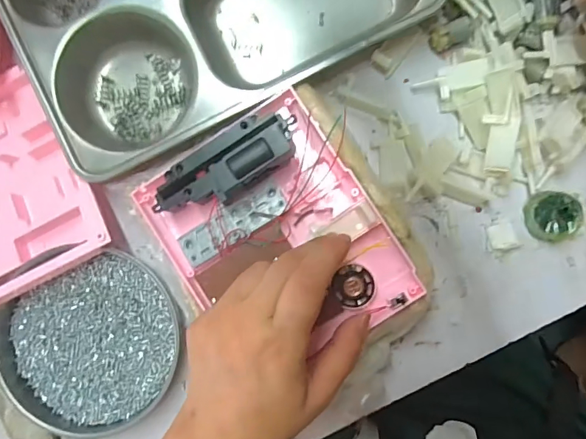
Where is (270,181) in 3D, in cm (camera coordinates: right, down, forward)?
(-1.5, -2.6, 30.1)

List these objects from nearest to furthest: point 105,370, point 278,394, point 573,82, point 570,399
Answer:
point 278,394 < point 573,82 < point 105,370 < point 570,399

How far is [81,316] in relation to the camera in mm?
337

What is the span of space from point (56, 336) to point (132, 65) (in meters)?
0.21

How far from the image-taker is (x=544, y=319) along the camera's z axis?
0.32m

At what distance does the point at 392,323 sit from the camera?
0.967ft

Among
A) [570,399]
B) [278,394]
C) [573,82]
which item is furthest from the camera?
[570,399]

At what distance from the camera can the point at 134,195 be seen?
306 mm

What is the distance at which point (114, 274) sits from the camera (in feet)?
1.09

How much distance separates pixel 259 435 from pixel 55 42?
0.30 meters

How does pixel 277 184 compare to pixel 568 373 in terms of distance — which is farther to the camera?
pixel 568 373

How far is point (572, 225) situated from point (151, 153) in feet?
0.97

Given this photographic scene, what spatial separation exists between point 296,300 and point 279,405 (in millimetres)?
60

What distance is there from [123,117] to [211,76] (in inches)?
3.18

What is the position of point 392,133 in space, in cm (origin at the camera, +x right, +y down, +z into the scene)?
(7.3, -6.2, 33.0)

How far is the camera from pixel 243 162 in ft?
0.89

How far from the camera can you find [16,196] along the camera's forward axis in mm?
323

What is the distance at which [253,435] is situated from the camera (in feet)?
0.81

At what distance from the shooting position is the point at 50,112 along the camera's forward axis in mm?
315

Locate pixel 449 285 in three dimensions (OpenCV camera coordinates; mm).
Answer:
(114, 48, 326)

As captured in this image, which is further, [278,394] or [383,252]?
[383,252]

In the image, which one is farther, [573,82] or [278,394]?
[573,82]

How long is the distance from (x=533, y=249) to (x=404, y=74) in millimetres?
158
